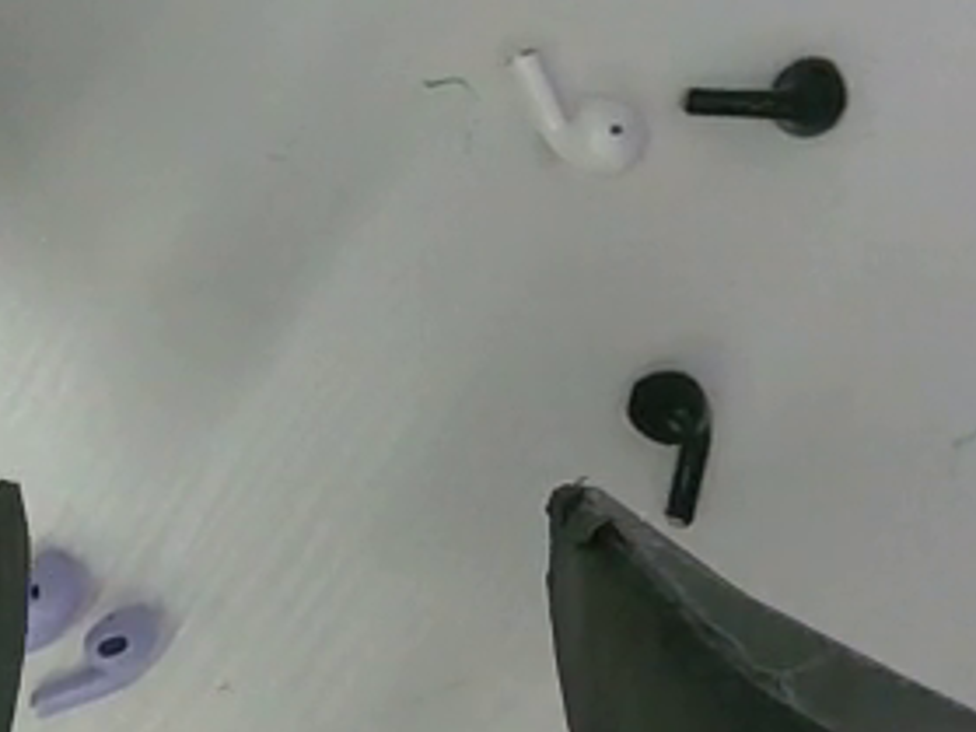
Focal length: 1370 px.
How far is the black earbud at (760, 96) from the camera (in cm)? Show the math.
True size ≈ 3.2 cm
Endpoints: (683, 96), (844, 96)
Apparent size = 844 − 683 = 161 px
Depth = focal length × true size ÷ apparent size = 1370 × 3.2 ÷ 161 = 27.2 cm
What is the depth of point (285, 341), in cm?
29.0
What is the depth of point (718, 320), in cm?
28.8
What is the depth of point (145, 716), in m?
0.293
